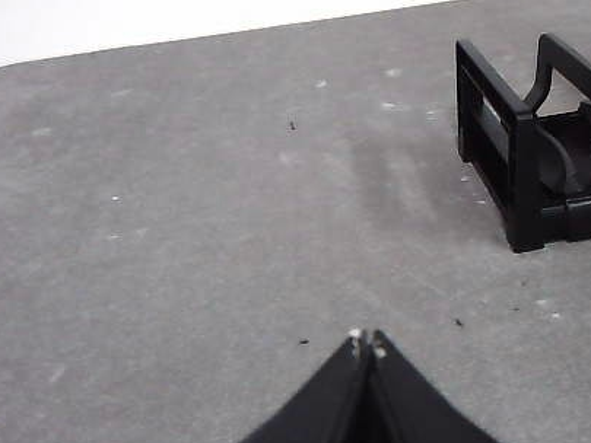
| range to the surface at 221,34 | 76.2 centimetres |
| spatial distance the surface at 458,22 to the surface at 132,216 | 41.1 centimetres |
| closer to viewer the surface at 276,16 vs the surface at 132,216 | the surface at 132,216 |
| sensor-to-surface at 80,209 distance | 46.1 centimetres |
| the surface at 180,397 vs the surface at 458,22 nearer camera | the surface at 180,397 |
